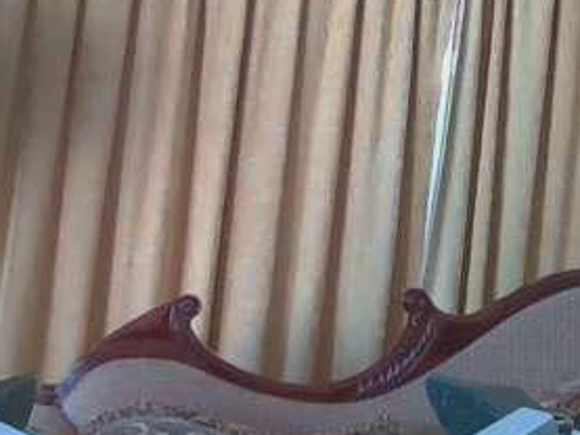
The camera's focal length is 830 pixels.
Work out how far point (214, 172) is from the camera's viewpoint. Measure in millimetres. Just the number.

2580

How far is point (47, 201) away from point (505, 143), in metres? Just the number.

1.464

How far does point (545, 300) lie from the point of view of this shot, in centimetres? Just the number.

212.1

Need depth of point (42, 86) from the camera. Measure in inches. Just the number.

100.0

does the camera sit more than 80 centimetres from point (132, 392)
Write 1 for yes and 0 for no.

1

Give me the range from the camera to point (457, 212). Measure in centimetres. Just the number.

264.6

